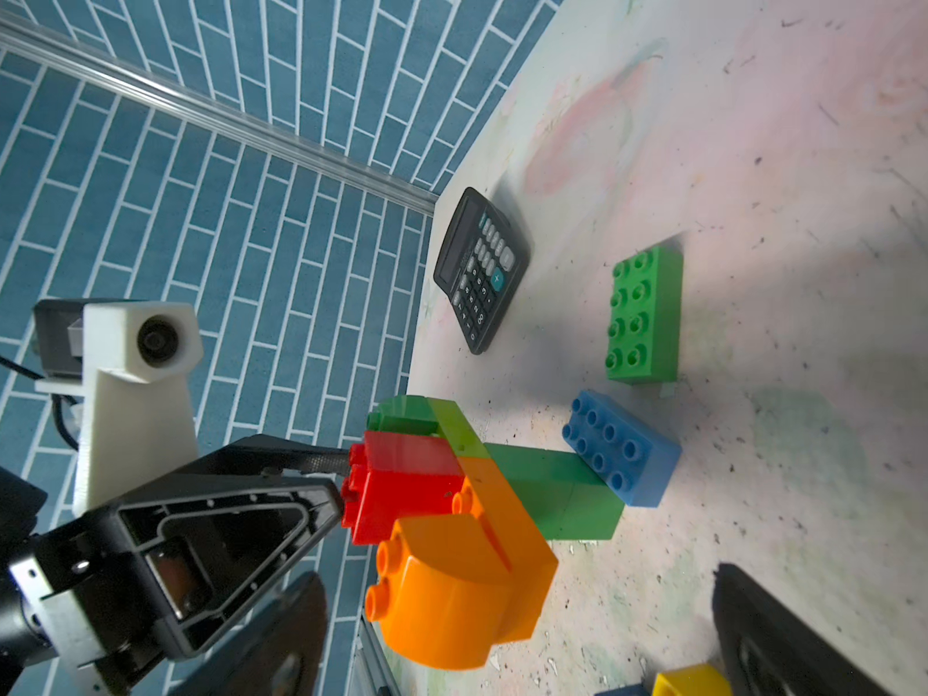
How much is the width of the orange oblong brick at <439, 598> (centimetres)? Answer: Somewhere near 4.2cm.
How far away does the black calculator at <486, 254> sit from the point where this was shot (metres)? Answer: The depth is 0.418m.
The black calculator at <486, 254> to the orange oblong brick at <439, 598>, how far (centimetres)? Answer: Best guess: 34.8cm.
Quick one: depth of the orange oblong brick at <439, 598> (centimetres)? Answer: Looks like 11.4cm.
